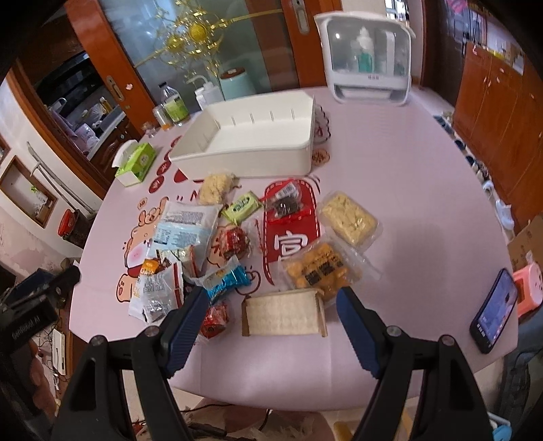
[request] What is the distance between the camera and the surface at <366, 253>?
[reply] 11.9 in
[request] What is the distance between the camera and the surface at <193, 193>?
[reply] 17.9 in
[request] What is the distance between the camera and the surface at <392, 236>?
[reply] 12.0 in
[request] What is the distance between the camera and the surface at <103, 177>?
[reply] 43.0 in
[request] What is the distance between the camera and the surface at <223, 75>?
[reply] 21.0 in
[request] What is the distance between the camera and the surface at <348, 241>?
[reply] 11.5 in
